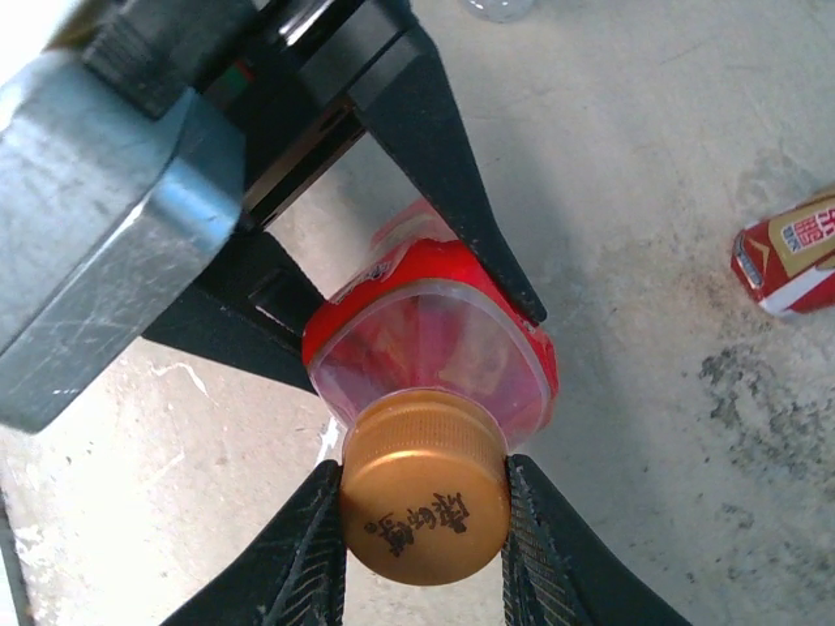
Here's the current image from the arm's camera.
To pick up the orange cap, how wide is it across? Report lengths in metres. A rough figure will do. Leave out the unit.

0.03

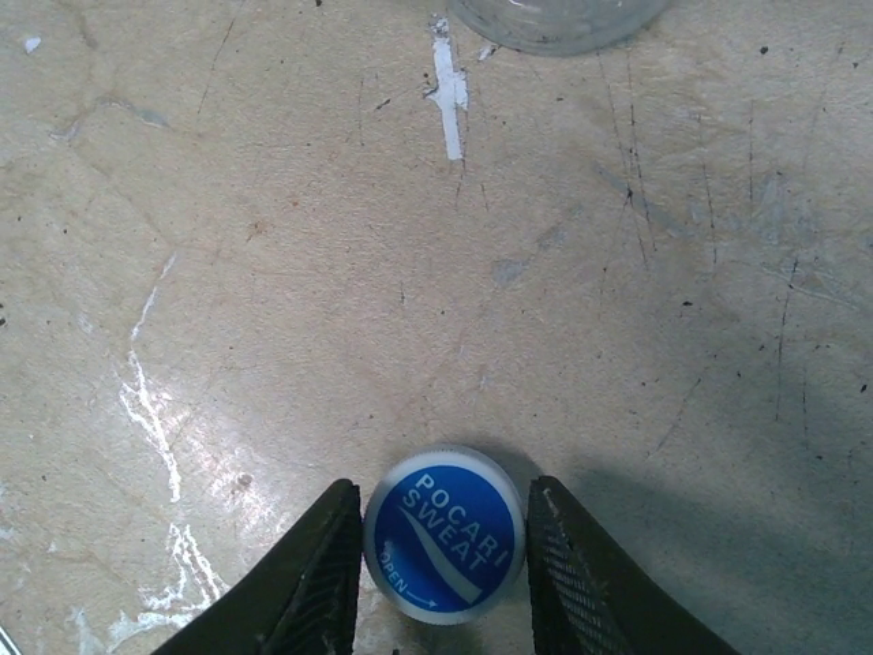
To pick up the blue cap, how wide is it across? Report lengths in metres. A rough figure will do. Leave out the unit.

0.03

